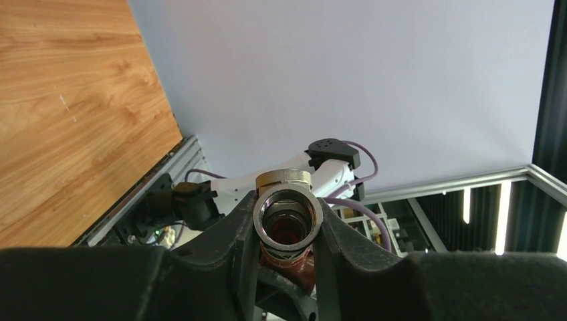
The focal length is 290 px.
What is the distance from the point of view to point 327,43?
2.312ft

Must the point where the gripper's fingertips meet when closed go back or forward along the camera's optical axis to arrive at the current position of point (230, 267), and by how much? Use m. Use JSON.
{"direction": "back", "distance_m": 0.090}

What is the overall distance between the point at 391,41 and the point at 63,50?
25.93 inches

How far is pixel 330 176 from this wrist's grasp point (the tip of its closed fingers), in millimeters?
326

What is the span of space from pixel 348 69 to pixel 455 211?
160.88 inches

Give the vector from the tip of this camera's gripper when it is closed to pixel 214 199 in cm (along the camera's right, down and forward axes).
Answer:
(-13.5, 4.8, 37.6)

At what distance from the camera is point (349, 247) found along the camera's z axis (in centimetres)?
8.0

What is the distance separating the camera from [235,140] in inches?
32.72

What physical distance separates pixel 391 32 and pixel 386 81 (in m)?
0.116

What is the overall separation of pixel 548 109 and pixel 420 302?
9.682ft

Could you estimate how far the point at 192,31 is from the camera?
712 millimetres

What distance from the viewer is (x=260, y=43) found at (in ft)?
2.345

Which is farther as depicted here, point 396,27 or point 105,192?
point 396,27

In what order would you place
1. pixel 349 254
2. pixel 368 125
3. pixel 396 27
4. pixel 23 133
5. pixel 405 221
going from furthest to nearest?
pixel 405 221, pixel 368 125, pixel 396 27, pixel 23 133, pixel 349 254

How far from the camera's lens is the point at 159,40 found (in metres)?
0.723

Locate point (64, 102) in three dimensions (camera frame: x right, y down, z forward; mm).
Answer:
(-334, -91, 425)

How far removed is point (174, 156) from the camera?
0.694 metres

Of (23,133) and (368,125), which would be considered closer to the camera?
(23,133)

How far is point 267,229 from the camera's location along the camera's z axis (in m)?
0.120

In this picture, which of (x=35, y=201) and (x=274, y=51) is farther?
(x=274, y=51)

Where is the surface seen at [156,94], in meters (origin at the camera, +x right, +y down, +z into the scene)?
(-0.310, -0.162, 0.676)

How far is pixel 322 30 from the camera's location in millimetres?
693

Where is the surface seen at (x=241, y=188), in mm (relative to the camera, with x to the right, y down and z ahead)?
(-88, 47, 532)

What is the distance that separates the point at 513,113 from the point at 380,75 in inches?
14.47

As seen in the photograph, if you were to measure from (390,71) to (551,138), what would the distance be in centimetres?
231.4

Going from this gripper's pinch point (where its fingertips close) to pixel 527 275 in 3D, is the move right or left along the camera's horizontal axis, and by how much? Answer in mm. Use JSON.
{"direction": "right", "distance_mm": 28}

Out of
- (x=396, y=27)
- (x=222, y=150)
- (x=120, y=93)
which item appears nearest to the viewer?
(x=120, y=93)
